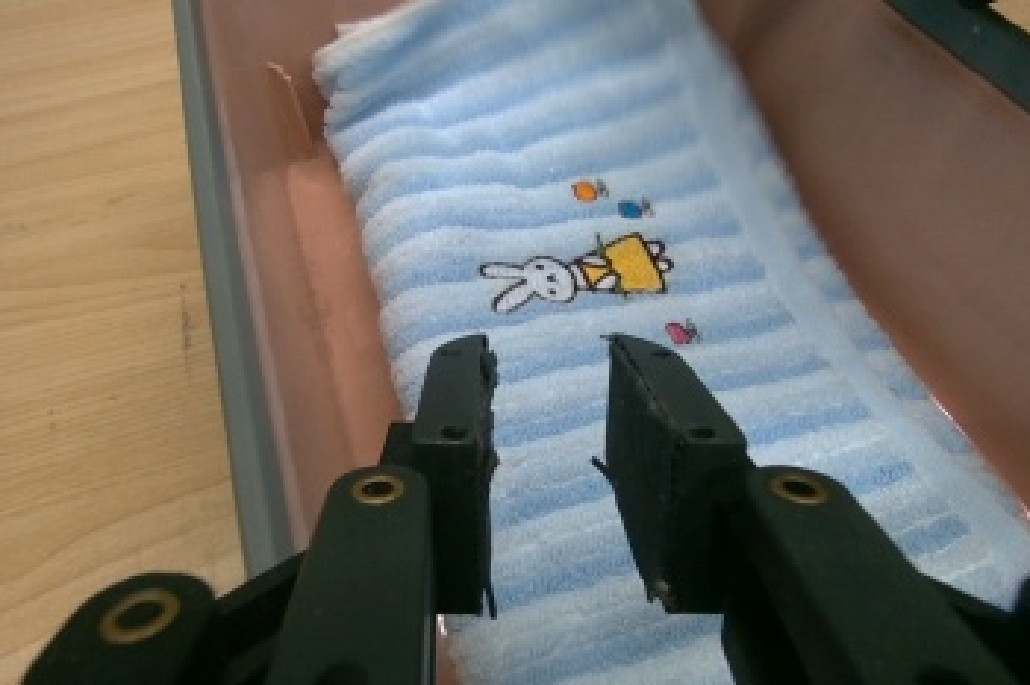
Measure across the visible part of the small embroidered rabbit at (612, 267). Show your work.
Real span ~ 5.3 cm
Edge pixels: (511, 281), (669, 260)
Apparent span = sqrt((669 - 511)**2 + (281 - 260)**2) = 159 px
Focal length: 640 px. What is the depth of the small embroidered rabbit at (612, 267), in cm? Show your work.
Depth = focal length * real span / apparent span = 640 * 5.3 / 159 = 21.3 cm
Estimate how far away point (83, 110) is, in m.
0.282
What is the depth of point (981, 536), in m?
0.165
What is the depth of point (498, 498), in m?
0.158
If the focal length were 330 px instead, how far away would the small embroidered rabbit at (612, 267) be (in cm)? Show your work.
Depth = focal length * real span / apparent span = 330 * 5.3 / 159 = 11.0 cm
